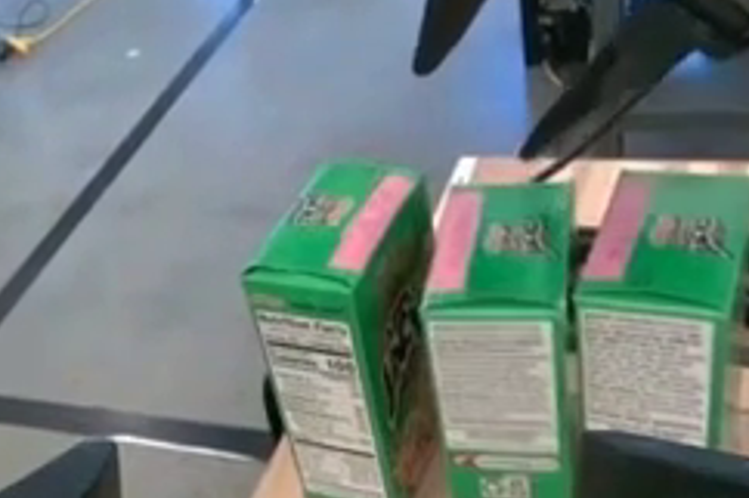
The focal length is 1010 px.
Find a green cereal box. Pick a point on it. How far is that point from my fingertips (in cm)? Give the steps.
Where the fingertips would meet: pixel (343, 484), depth ≈ 11.0 cm
Green cereal box: pixel (493, 310), depth ≈ 30.3 cm
Forward = object depth - fingertip depth = 30.3 - 11.0 = 19.3 cm
Right of the fingertips ≈ 6.3 cm
Down from the fingertips ≈ -1.9 cm
Total distance = √(forward² + right² + down²) = √(19.3² + 6.3² + (-1.9)²) = 20.4 cm
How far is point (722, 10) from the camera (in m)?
0.275
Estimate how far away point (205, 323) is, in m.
2.148
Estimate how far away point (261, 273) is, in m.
0.341
